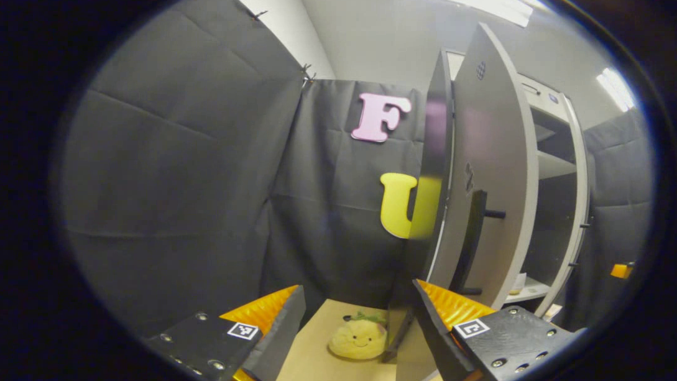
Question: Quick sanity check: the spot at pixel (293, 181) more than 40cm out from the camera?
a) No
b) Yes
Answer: b)

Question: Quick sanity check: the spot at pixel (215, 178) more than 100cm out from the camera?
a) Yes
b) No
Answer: b)

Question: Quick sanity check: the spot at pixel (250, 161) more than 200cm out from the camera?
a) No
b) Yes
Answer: a)

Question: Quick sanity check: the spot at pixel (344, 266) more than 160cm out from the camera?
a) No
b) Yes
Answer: a)

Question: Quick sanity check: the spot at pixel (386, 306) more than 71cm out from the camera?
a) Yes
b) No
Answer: a)

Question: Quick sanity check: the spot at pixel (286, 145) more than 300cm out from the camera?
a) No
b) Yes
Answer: a)

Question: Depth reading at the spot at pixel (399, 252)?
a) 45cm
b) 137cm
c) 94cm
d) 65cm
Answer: c)

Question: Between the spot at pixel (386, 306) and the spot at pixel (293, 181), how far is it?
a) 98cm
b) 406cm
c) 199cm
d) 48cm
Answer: a)

